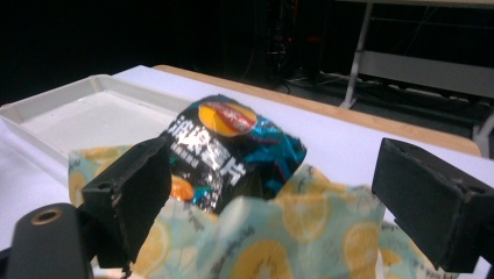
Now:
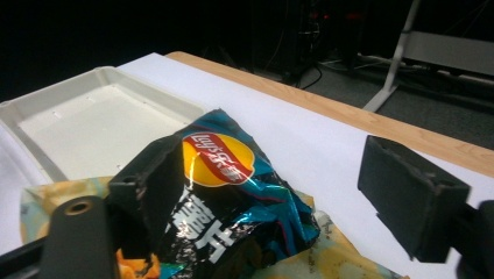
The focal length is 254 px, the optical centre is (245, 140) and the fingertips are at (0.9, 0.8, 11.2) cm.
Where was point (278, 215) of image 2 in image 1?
[274, 156]
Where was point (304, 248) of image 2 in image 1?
[296, 167]
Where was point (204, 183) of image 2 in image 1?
[222, 133]
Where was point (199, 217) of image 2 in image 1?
[220, 155]
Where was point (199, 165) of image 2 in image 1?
[218, 120]
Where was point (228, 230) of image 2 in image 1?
[241, 164]
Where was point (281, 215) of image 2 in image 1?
[277, 156]
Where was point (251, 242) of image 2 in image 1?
[257, 175]
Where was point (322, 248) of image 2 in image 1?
[307, 183]
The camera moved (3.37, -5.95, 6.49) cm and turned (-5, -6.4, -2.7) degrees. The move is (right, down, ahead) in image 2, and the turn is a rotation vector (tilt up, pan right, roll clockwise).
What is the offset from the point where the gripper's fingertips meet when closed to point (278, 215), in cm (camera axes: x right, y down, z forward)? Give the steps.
Same point in image 1: (274, 156)
Lens distortion: small
Without the rotation = (274, 156) rotated by (5, 6.4, 2.7) degrees = (303, 136)
Parallax in y = 136 - 215 = -79 px
Pixels from centre = 136 - 140 = -4 px
Depth = (focal length * move down - pixels from centre * move ahead) / parallax = (254 * (-5.95) - (-4) * 6.49) / (-79) = (-1511.3 - (-25.96)) / (-79) = -1485.34 / (-79) = 18.8 cm
Right of the camera = (x - centre x) * depth / focal length = (278 - 245) * 18.8 / 254 = 2.4 cm
Down from the camera = (y - centre y) * depth / focal length = (215 - 140) * 18.8 / 254 = 5.6 cm
Offset = (right, down, depth) - fingertips = (2.4, 5.6, 18.8) - (0.9, 0.8, 11.2) = (1.5, 4.8, 7.6) cm
Between the fingers? no
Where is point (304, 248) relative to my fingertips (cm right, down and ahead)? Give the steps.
Same point in image 1: (296, 167)
Lens distortion: small
Without the rotation = (296, 167) rotated by (5, 6.4, 2.7) degrees = (325, 148)
Parallax in y = 148 - 248 = -100 px
Pixels from centre = 148 - 140 = 8 px
Depth = (focal length * move down - pixels from centre * move ahead) / parallax = (254 * (-5.95) - 8 * 6.49) / (-100) = (-1511.3 - 51.92) / (-100) = -1563.22 / (-100) = 15.6 cm
Right of the camera = (x - centre x) * depth / focal length = (304 - 245) * 15.6 / 254 = 3.6 cm
Down from the camera = (y - centre y) * depth / focal length = (248 - 140) * 15.6 / 254 = 6.6 cm
Offset = (right, down, depth) - fingertips = (3.6, 6.6, 15.6) - (0.9, 0.8, 11.2) = (2.7, 5.8, 4.4) cm
Between the fingers? no
